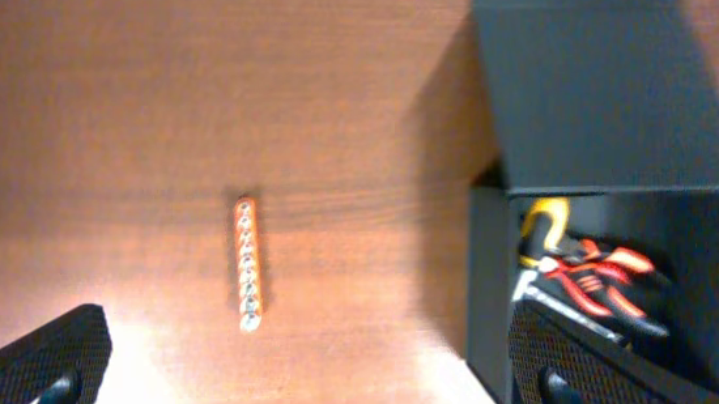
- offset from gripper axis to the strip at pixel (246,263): left by 0.063 metres, down by 0.179 metres
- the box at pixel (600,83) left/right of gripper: right
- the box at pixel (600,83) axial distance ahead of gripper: 0.293 metres
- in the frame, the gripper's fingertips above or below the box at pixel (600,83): below
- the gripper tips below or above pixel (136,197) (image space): below
